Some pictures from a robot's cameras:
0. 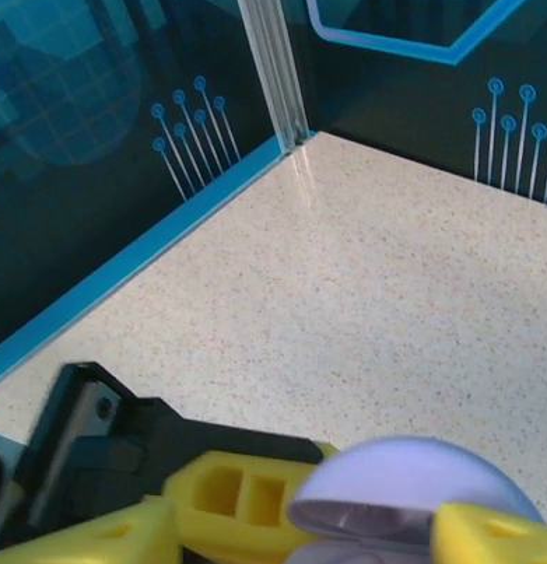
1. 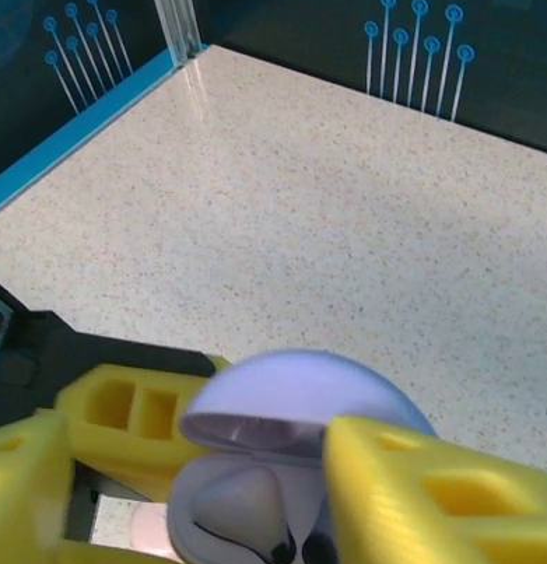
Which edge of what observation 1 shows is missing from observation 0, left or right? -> right
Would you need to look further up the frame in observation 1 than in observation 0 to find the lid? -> yes
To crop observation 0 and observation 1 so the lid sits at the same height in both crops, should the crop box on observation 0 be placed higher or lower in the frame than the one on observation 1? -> lower
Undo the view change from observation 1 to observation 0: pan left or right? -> right
